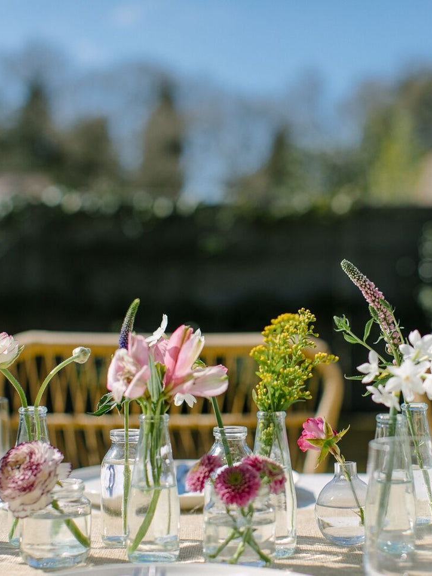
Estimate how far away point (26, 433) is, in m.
0.950
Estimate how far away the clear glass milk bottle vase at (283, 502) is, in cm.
91.8
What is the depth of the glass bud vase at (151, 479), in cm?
84.6
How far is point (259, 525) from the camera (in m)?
0.830
